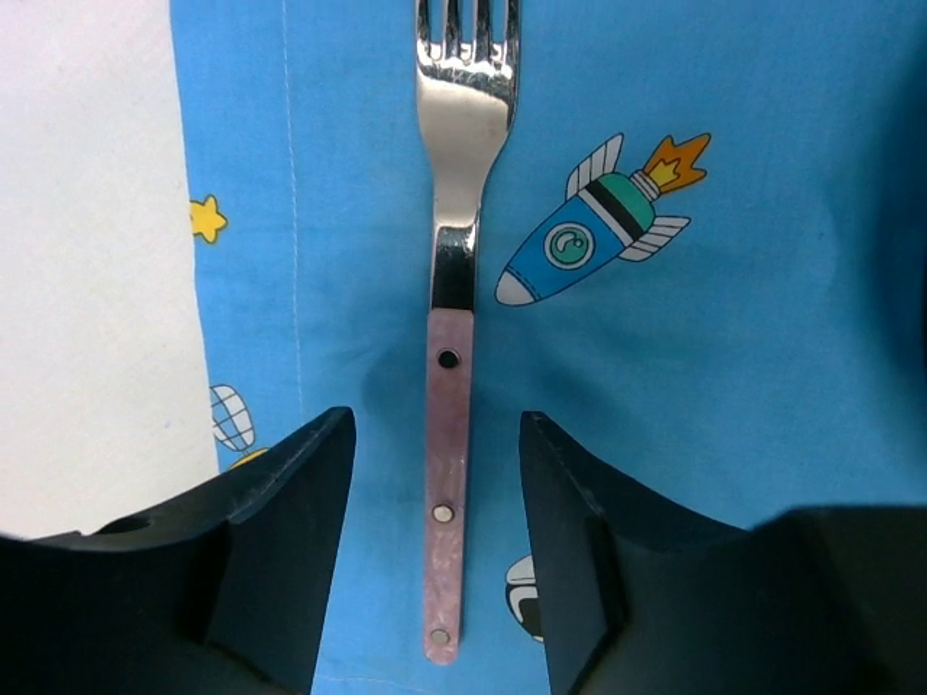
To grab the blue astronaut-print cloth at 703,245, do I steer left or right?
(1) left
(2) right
2
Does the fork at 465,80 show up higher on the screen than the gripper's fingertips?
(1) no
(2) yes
2
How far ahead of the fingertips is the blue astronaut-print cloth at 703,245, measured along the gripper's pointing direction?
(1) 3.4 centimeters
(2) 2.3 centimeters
2
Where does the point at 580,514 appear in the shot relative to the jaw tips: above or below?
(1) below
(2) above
1
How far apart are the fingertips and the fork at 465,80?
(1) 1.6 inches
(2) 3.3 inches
2
